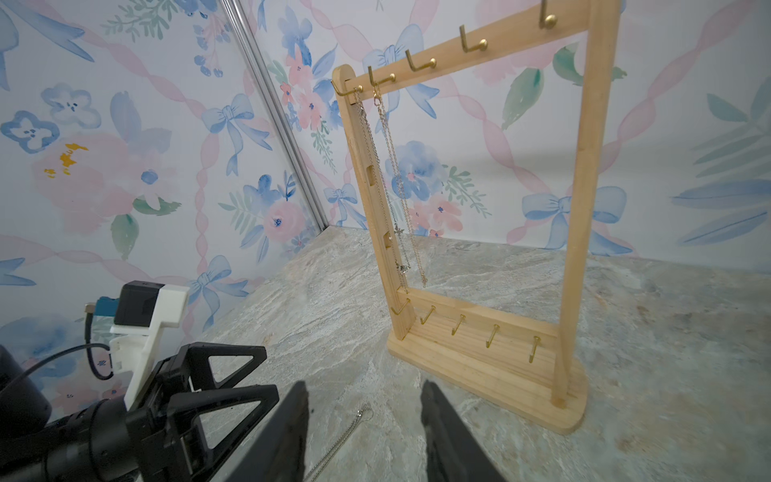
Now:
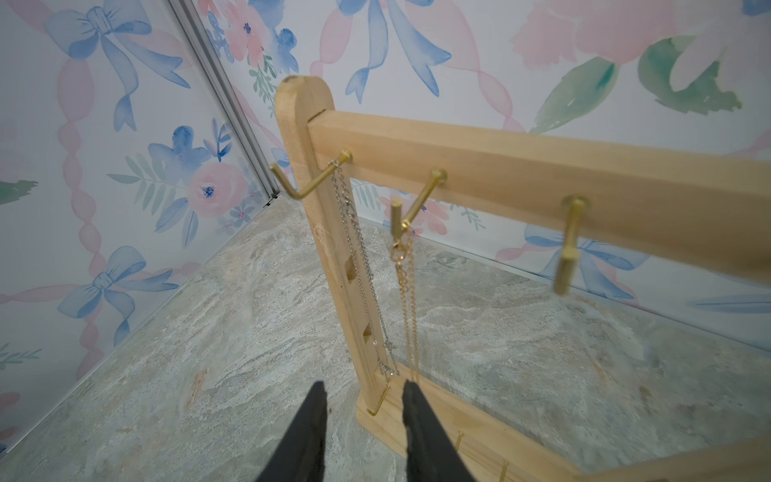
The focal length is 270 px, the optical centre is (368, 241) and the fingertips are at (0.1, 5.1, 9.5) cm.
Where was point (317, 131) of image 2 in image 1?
[350, 82]
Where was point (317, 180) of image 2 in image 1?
[349, 107]
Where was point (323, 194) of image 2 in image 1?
[353, 117]
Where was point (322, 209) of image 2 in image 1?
[353, 129]
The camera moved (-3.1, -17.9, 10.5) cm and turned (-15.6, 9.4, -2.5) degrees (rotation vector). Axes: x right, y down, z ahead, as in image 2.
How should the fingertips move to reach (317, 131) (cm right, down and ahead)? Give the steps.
Match in image 1: (350, 82)
Lens distortion: small, but non-square pixels can throw off triangulation
Depth by eye ~ 11.4 cm
Right of the camera ~ -2.1 cm
Down from the camera ~ -4.3 cm
From the fingertips = (right, down, depth) - fingertips = (-2.1, -4.3, 11.4) - (0.1, 5.1, 9.5) = (-2.2, -9.4, 1.9) cm
Between the fingers? no
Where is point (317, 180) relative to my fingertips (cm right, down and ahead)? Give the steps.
Match in image 1: (349, 107)
Lens distortion: small, but non-square pixels can throw off triangulation
Depth by eye ~ 10.4 cm
Right of the camera ~ -2.0 cm
Down from the camera ~ -2.2 cm
From the fingertips = (right, down, depth) - fingertips = (-2.0, -2.2, 10.4) - (0.1, 5.1, 9.5) = (-2.1, -7.3, 0.9) cm
Between the fingers? no
